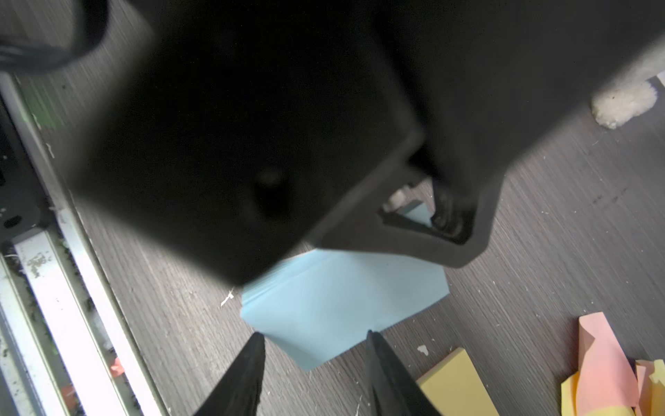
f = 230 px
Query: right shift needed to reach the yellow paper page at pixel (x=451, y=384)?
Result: Yes
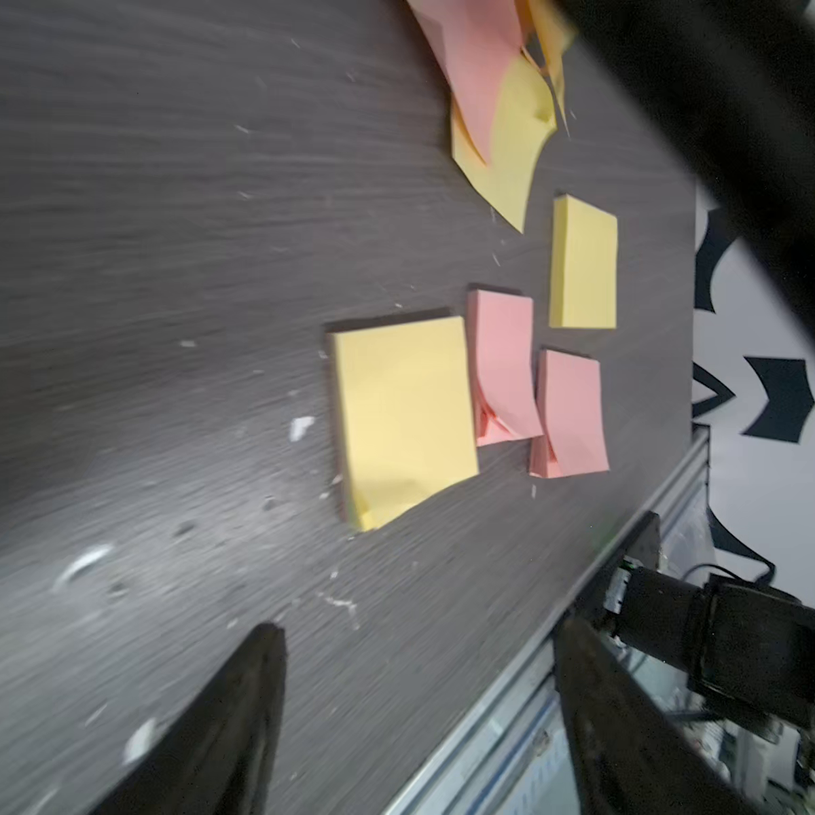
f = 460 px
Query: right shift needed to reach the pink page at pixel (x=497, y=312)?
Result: Yes
